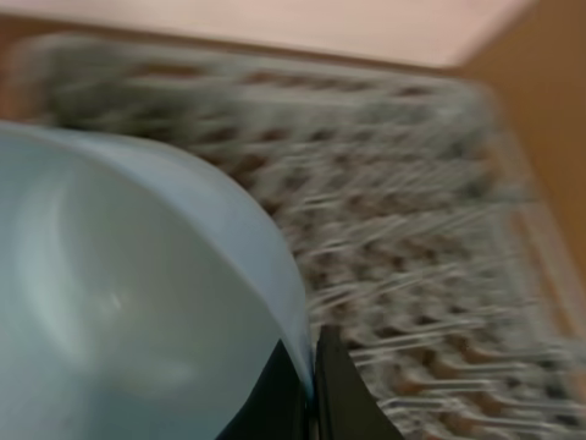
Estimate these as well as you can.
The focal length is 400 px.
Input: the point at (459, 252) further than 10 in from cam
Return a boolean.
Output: true
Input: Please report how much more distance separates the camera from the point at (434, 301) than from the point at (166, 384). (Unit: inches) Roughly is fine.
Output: about 12 in
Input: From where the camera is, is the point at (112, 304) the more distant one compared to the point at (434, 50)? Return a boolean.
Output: false
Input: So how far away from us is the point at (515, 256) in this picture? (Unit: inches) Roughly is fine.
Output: about 18 in
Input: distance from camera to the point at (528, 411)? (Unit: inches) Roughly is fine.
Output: about 17 in
